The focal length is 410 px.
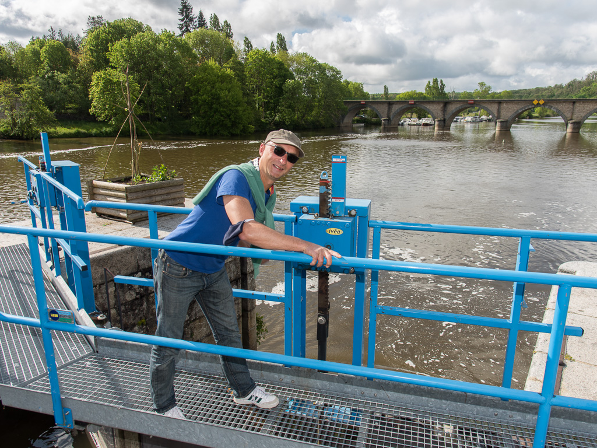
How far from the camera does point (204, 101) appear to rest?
4339 cm

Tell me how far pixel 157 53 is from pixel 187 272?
149 feet

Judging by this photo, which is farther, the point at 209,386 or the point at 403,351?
the point at 403,351

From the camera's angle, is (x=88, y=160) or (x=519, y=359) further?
(x=88, y=160)

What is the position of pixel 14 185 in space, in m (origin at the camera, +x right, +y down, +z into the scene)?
(-10.63, -1.45, 15.23)

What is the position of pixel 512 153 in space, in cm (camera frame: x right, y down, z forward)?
(1654, -547, 3144)

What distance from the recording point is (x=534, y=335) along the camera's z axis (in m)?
6.69

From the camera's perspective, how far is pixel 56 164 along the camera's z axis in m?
4.07

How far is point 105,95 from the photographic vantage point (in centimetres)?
3668

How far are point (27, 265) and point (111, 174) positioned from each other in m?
15.0

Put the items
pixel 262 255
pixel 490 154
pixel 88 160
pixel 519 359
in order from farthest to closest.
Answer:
pixel 490 154 → pixel 88 160 → pixel 519 359 → pixel 262 255

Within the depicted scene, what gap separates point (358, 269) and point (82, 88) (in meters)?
50.3

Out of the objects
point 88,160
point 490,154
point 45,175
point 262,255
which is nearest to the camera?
point 262,255

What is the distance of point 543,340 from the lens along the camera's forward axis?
3.87 meters

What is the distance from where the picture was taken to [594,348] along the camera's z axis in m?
3.76

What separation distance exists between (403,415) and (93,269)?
3424 millimetres

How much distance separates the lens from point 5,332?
3.18 metres

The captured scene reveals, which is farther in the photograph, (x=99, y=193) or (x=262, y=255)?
(x=99, y=193)

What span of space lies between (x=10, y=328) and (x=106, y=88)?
39.3 meters

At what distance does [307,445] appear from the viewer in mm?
2205

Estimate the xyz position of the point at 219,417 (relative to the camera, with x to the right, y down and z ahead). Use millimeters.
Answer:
(-472, 1158, 2431)

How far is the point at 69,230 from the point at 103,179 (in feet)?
13.3

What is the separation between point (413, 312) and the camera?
9.14 feet
